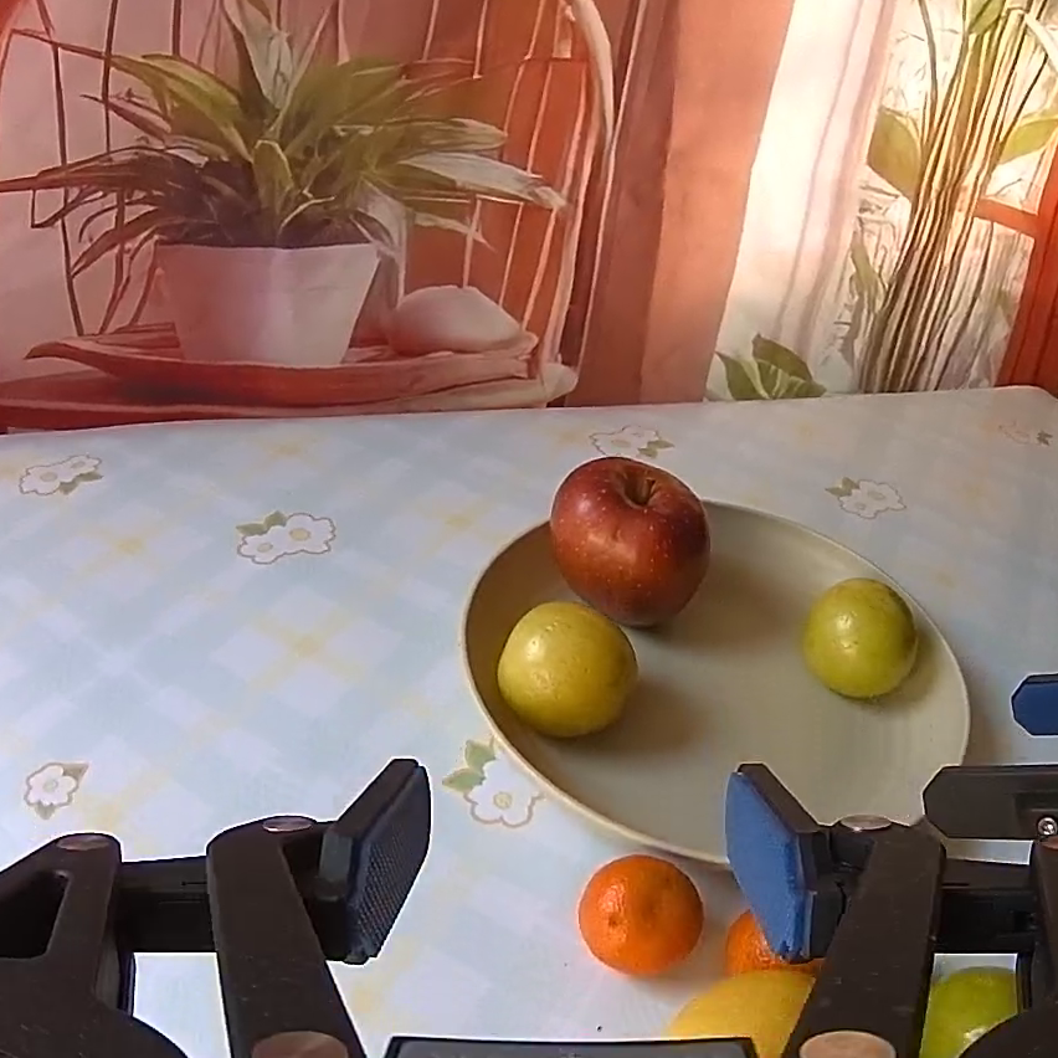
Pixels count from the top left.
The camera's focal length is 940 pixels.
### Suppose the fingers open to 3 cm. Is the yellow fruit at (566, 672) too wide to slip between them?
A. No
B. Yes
B

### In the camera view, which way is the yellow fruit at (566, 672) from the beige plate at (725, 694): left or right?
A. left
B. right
A

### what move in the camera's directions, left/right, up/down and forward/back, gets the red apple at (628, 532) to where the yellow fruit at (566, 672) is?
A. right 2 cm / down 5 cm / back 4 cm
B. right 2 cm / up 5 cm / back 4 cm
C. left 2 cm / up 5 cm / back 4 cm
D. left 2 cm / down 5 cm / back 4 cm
D

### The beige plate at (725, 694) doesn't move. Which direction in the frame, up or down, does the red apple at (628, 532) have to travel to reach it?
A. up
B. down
B

